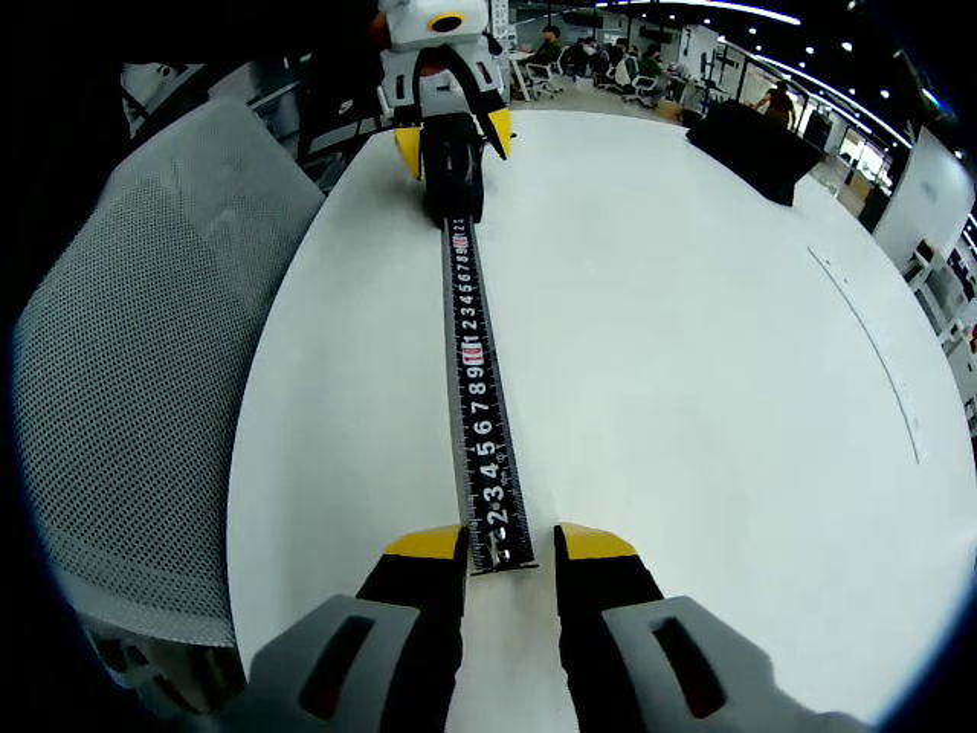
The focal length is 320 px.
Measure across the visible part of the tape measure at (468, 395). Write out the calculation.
Real span ~ 2.6 cm
Opposite edges: (448, 399), (501, 390)
Span in the image = sqrt((501 - 448)**2 + (399 - 390)**2) = 54 px
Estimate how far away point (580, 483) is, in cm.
13.9
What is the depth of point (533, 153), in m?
0.33
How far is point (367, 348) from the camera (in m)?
0.18
